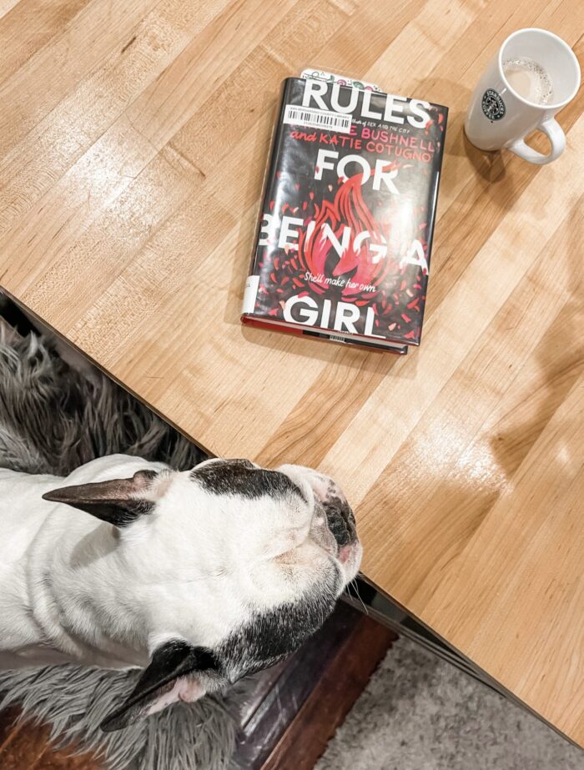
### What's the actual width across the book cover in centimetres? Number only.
14.3

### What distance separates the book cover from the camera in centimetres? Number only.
65.9

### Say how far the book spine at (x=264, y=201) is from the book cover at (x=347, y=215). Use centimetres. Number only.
7.1

